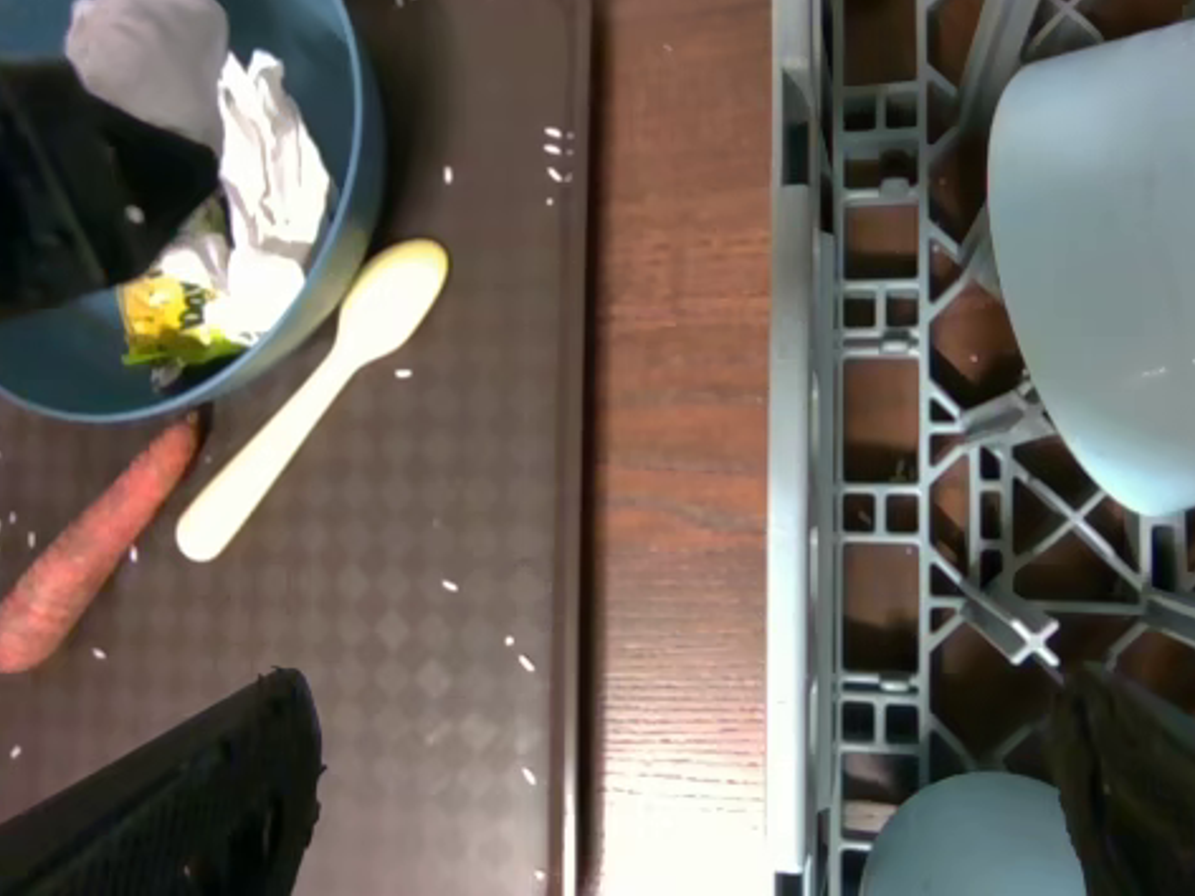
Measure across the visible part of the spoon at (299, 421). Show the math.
Physical span ≈ 15.9 cm
Opposite edges: (197, 561), (431, 243)
Span in the image = √((431 − 197)² + (561 − 243)²) = 395 px
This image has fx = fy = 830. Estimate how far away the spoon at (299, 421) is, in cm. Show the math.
Depth = focal length × physical span / span in the image = 830 × 15.9 / 395 = 33.4 cm
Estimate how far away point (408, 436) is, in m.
0.318
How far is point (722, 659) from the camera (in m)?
0.290
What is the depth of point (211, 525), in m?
0.326
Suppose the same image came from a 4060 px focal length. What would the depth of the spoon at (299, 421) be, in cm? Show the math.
Depth = focal length × physical span / span in the image = 4060 × 15.9 / 395 = 163.4 cm
